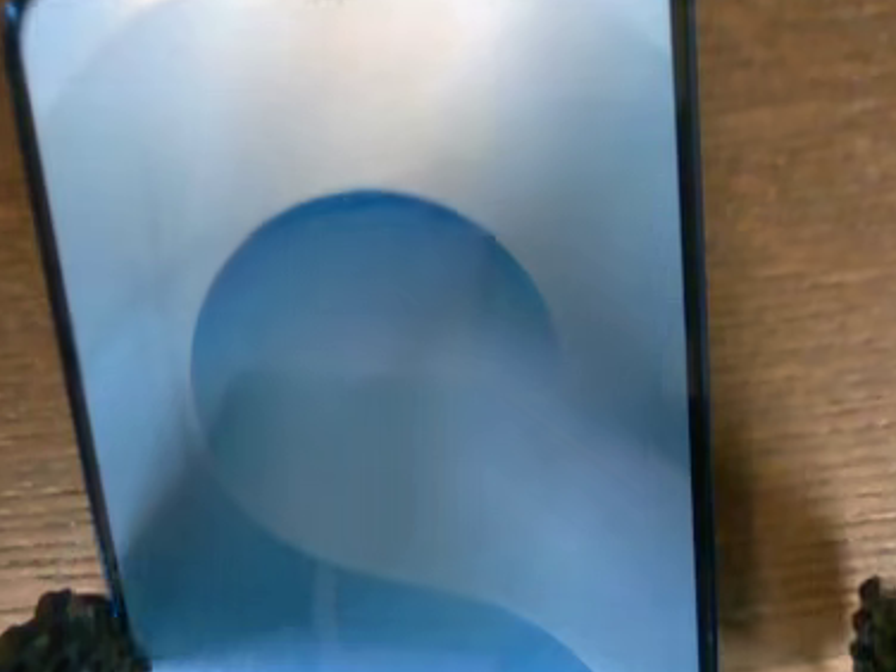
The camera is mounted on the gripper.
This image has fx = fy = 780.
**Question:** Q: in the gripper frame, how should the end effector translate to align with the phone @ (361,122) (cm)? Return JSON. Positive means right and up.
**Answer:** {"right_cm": -1, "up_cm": 6}

